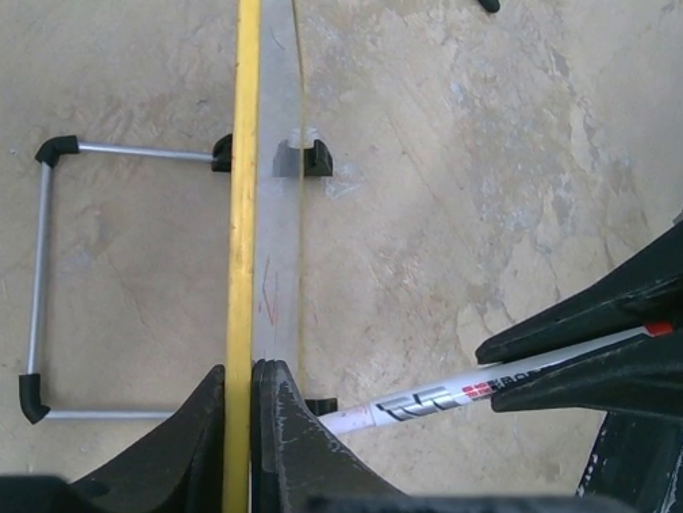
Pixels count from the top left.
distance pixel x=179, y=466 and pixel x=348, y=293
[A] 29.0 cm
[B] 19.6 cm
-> [A] 29.0 cm
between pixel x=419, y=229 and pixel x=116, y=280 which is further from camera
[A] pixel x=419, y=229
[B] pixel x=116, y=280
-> [A] pixel x=419, y=229
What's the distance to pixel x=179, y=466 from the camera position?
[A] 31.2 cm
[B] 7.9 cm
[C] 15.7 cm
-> [B] 7.9 cm
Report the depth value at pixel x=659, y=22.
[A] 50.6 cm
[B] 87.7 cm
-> [A] 50.6 cm
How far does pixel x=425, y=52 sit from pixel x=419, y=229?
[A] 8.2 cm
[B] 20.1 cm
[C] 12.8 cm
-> [C] 12.8 cm
